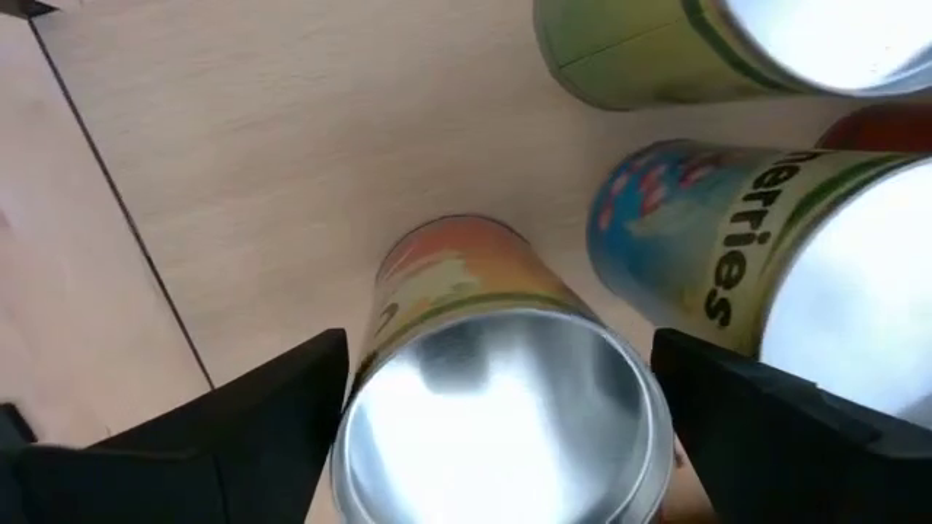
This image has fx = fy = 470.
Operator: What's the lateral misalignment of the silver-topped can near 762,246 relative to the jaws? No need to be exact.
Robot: right 2 inches
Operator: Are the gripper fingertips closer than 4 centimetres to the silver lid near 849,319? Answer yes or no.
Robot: no
